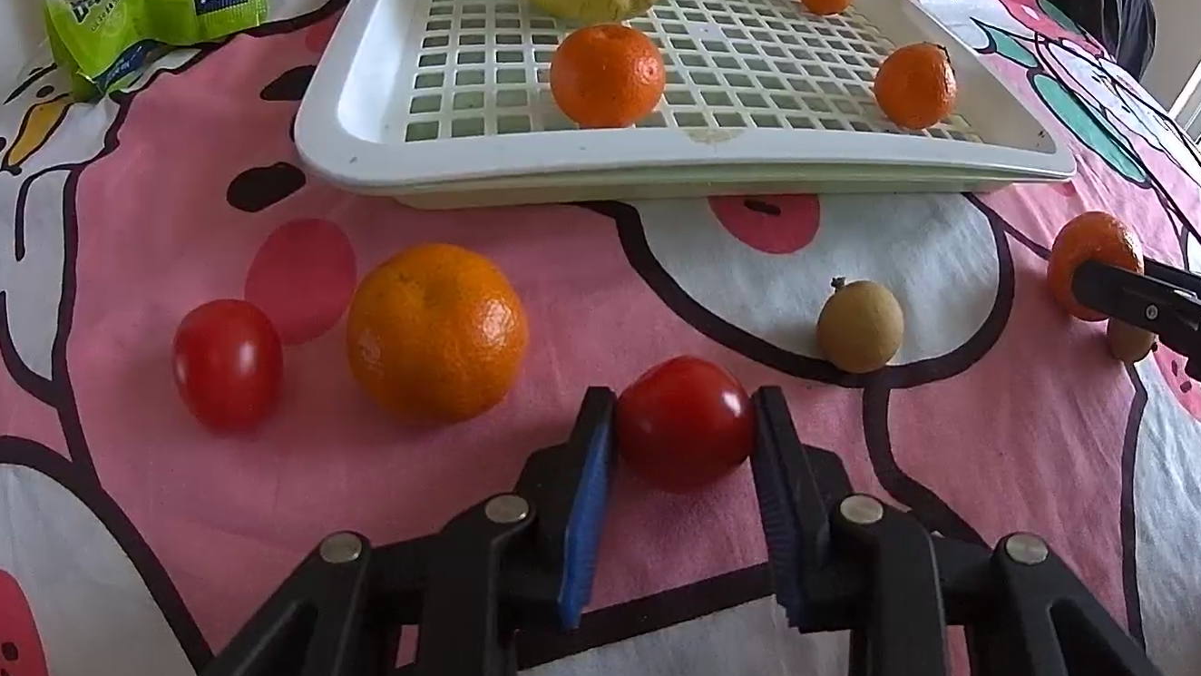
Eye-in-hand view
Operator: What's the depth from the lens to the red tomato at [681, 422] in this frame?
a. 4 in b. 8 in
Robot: a
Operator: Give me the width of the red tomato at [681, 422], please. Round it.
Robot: 1 in
